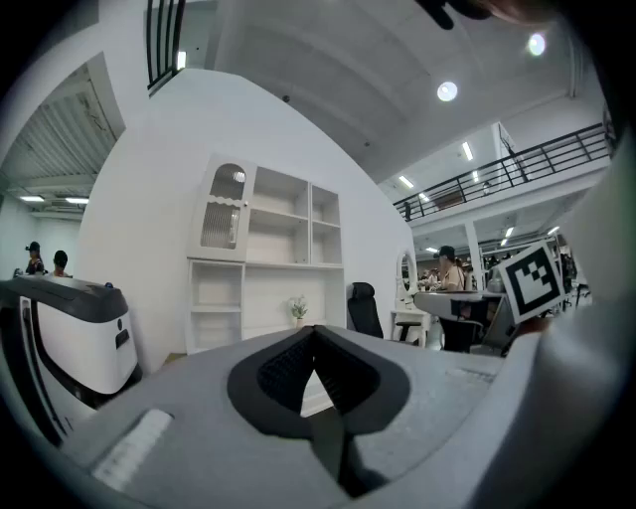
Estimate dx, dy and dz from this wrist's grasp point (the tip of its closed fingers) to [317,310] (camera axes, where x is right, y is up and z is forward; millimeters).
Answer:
(9, -432, 1109)

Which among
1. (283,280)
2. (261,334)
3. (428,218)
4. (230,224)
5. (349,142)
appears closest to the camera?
(230,224)

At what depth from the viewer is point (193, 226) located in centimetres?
63.9

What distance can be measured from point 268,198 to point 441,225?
4.61 m

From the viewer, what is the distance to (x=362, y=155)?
16.248ft

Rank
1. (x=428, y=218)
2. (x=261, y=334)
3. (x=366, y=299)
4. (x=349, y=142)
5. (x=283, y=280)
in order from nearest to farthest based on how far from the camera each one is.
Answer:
(x=261, y=334) → (x=283, y=280) → (x=366, y=299) → (x=428, y=218) → (x=349, y=142)

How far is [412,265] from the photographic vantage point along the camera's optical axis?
7.293ft

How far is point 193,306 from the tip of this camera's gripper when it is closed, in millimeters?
817

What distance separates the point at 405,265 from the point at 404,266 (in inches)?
2.32

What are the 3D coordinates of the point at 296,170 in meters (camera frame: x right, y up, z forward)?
(-0.184, 0.810, 1.356)

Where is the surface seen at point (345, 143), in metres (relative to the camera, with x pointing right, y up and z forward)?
(1.013, 3.728, 4.399)

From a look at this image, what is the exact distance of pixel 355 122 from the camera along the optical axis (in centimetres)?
375.9

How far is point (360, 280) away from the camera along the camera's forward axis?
59.35 inches

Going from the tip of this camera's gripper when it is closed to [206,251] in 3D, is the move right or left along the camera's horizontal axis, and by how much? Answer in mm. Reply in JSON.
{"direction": "left", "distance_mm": 556}

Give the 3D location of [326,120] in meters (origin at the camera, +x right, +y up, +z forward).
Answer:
(0.331, 4.001, 3.665)

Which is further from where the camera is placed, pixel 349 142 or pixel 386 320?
pixel 349 142

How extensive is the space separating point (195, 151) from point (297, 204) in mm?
967

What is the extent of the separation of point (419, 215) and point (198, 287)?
218.37 inches

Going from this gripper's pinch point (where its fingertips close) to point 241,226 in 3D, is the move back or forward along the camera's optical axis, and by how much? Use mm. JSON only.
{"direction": "forward", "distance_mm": 666}

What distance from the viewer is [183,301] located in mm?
716

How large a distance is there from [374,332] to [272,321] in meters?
0.94

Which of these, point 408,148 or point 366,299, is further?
point 408,148

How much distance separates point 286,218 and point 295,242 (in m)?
0.24

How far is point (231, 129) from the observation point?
1056mm

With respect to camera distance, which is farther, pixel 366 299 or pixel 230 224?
pixel 366 299

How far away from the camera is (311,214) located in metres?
1.06

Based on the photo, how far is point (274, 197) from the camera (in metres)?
1.17
